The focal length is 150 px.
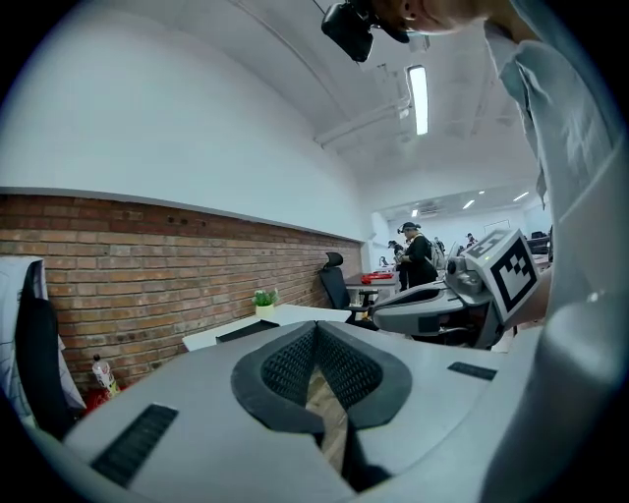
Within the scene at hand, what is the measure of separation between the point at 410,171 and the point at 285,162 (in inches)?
120.06

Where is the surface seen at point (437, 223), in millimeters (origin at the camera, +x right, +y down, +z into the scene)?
(4626, -986, 4539)

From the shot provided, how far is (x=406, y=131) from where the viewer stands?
1927 mm

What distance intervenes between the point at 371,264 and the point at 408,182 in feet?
6.957

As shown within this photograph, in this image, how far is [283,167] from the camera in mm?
1298

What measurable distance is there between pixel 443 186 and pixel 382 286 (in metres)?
2.711

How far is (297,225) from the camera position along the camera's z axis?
137.5cm

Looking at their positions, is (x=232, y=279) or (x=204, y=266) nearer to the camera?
(x=204, y=266)

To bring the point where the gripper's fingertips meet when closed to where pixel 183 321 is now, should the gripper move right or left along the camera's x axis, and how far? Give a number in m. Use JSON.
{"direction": "left", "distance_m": 0.745}

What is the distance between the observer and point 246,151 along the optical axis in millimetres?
947

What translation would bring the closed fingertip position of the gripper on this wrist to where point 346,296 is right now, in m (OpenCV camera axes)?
(0.421, 0.563, 1.774)

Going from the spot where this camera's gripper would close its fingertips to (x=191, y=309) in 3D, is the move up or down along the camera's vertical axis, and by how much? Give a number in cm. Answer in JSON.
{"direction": "down", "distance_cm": 29.5}

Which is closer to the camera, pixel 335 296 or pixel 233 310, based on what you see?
pixel 233 310

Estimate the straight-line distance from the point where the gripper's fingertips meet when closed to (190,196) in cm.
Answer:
91.1

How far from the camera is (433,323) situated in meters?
0.120

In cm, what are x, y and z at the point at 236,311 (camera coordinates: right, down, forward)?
(-53.7, 43.1, 91.1)

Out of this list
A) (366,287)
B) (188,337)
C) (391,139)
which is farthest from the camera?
(391,139)

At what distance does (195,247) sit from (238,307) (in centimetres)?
49.2

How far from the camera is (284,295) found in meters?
1.315

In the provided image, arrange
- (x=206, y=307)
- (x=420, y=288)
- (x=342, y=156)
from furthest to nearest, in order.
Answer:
(x=342, y=156) > (x=206, y=307) > (x=420, y=288)

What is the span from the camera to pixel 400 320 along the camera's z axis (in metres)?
0.141

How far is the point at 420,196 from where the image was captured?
274.5cm

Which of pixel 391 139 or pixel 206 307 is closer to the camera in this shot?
pixel 206 307

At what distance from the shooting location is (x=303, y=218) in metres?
1.459

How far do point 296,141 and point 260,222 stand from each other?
1.160m

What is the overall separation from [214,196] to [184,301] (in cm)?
62.8

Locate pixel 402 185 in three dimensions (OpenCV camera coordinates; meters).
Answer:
(2.030, -1.488, 2.943)
